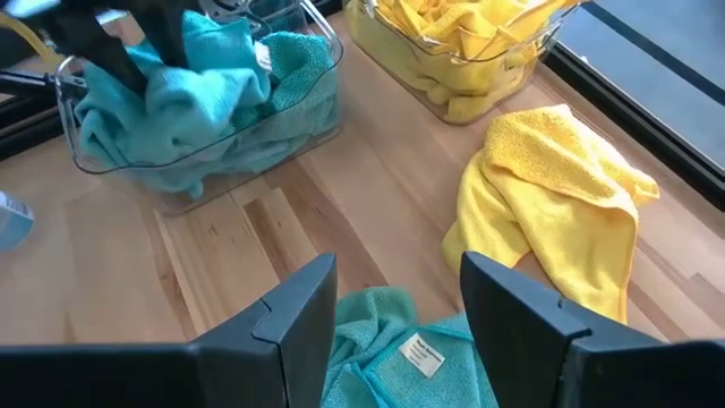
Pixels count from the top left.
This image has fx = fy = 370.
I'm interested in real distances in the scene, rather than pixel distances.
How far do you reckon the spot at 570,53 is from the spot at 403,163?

25.3 centimeters

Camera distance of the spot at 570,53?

44.6 centimeters

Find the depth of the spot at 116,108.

30.1 centimeters

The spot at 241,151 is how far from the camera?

37.5 centimeters

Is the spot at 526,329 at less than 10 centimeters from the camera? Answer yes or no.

yes

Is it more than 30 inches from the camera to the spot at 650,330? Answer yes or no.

no

